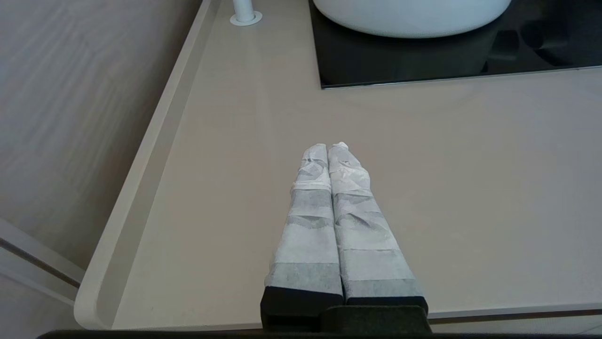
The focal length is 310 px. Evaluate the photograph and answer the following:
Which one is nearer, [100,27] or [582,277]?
[582,277]

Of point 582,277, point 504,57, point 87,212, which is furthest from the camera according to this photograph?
point 504,57

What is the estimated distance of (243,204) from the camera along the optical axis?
0.974 ft

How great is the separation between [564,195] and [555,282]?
0.090 meters

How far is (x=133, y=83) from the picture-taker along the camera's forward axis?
377 mm

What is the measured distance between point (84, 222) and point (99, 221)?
2.0 cm

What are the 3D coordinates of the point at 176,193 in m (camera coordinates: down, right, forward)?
(0.020, -0.126, 0.311)

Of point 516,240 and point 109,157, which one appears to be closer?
point 516,240

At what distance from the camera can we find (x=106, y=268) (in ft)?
0.795

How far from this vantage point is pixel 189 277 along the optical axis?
10.11 inches

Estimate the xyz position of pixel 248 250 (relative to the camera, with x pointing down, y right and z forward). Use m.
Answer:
(0.066, -0.046, 0.268)

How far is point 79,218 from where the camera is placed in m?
0.288

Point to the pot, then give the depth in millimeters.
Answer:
(409, 19), 421 millimeters

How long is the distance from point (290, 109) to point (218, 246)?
186 millimetres

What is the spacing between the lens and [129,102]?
1.201ft

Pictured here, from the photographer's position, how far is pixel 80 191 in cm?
29.1

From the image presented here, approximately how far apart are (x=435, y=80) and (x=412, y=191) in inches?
7.05

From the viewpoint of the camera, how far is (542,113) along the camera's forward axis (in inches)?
13.48
